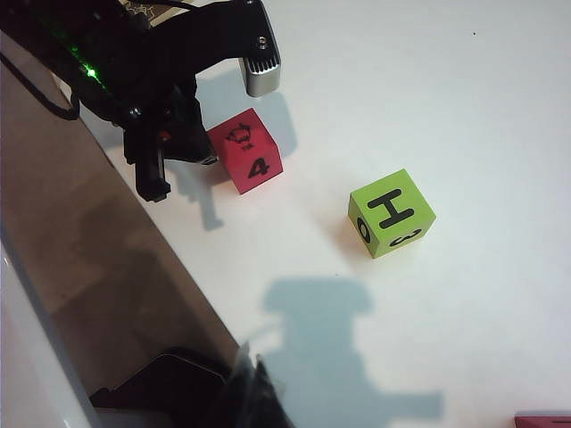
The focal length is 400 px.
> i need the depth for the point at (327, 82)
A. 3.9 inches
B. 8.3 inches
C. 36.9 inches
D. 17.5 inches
D. 17.5 inches
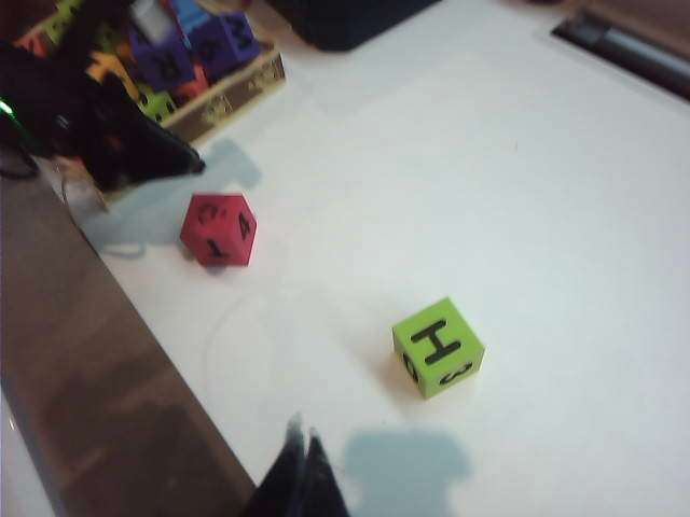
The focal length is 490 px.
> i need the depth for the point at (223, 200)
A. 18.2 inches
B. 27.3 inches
A. 18.2 inches
